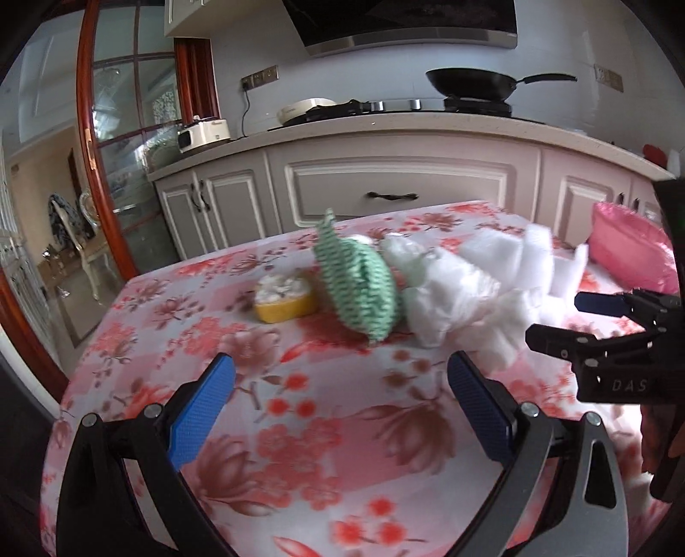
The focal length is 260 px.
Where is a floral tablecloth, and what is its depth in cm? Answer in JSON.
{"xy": [300, 429], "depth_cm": 16.3}
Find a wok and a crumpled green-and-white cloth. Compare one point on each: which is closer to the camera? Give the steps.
Wok: at (471, 84), depth ≈ 52.4 cm
Crumpled green-and-white cloth: at (358, 285), depth ≈ 21.1 cm
Comparison: 21.1 < 52.4
Closer: crumpled green-and-white cloth
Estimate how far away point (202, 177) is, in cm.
85.2
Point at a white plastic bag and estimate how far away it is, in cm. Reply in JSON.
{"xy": [445, 291], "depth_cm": 19.1}
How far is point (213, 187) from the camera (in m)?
0.863
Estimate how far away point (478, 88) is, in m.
0.531
